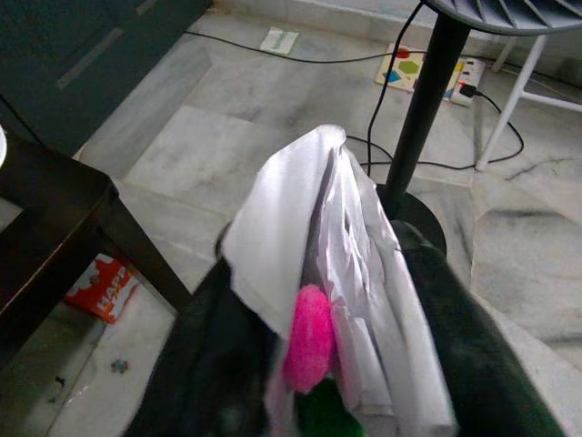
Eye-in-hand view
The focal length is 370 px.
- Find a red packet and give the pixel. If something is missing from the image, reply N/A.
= (106, 283)
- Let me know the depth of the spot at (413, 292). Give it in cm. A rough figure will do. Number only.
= 6
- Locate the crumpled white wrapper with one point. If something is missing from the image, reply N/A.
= (309, 208)
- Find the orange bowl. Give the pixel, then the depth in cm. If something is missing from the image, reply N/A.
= N/A
